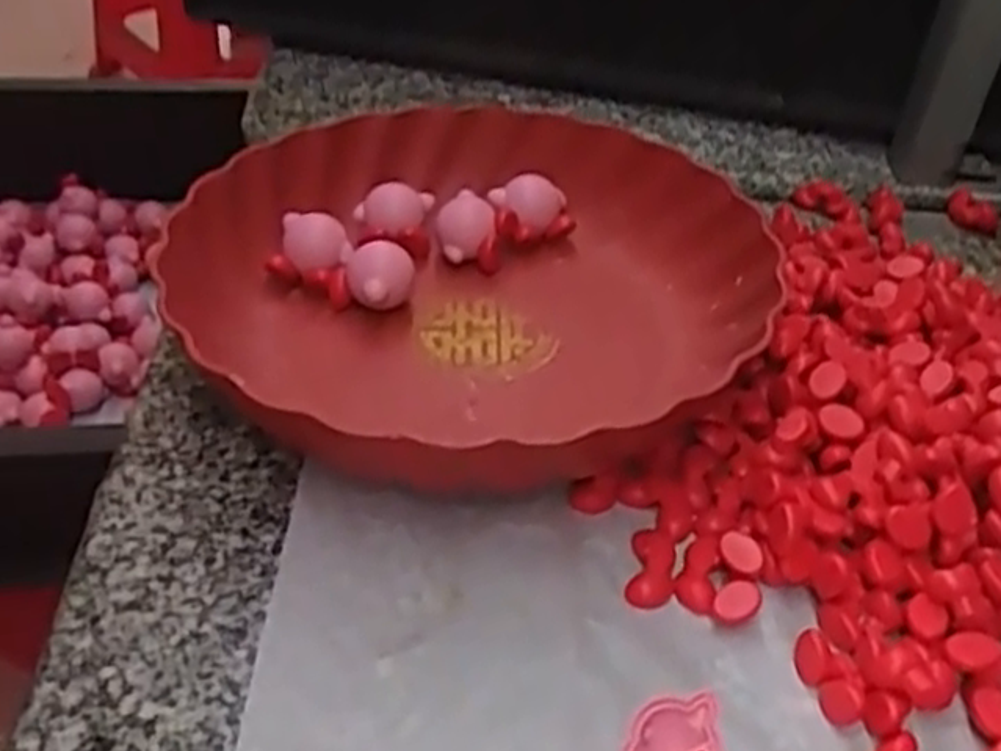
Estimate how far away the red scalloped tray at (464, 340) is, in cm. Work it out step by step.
Endpoints: (160, 300), (784, 300)
Actual size ≈ 26.2 cm
Apparent size = 784 − 160 = 624 px
Focal length ≈ 1090 px
Depth = focal length × actual size ÷ apparent size = 1090 × 26.2 ÷ 624 = 45.8 cm
